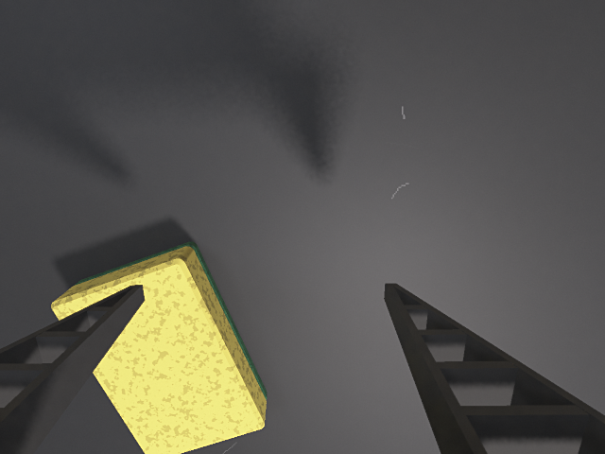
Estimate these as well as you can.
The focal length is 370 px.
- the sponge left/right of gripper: left
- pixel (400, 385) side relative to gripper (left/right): right
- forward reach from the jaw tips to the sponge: 3 centimetres
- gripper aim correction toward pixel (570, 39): 14 centimetres to the right; 9 centimetres up
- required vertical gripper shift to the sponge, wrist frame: 5 centimetres down
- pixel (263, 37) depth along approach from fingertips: 6 centimetres
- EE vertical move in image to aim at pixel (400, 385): down
